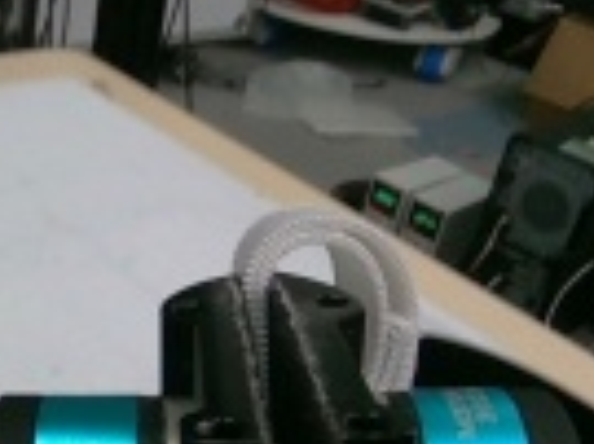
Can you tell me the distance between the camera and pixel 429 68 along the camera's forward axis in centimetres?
307.9

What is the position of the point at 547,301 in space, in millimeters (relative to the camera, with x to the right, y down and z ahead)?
(420, 140, 1705)

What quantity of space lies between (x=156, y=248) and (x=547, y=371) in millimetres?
201

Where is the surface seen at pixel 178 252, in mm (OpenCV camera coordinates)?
(-60, 16, 478)

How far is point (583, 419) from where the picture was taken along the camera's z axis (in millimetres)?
378

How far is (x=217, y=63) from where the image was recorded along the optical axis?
274.7 centimetres

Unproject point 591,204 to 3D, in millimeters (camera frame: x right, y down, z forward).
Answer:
(457, -22, 1608)

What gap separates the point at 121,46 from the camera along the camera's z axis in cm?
147.5

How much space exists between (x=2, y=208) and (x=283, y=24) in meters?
2.739

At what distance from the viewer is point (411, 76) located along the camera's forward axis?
3015 millimetres

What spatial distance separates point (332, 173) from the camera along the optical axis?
2.250m

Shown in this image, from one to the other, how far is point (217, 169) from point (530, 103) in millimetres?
2499

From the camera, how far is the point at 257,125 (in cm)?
241.5

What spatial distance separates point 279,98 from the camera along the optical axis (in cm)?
261.2

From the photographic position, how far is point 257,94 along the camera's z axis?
2.598m
